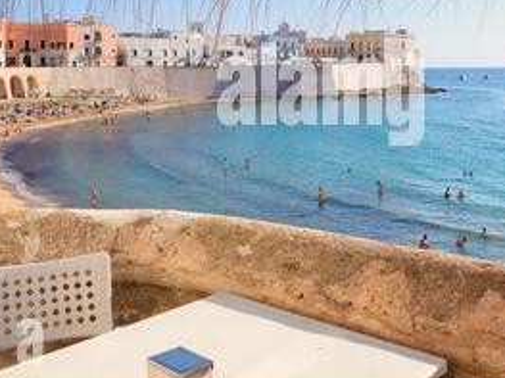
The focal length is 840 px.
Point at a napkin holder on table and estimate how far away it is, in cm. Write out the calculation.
Location: (179, 369)
Endpoints: (146, 367), (212, 369)
Size in pixels = sqrt((212 - 146)^2 + (369 - 367)^2) = 66 px
Real size ≈ 11.3 cm
Distance from the camera = focal length * real size / size in pixels = 840 * 11.3 / 66 = 143.8 cm
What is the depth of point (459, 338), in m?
1.722
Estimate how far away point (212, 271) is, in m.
2.075
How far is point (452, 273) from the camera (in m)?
1.827
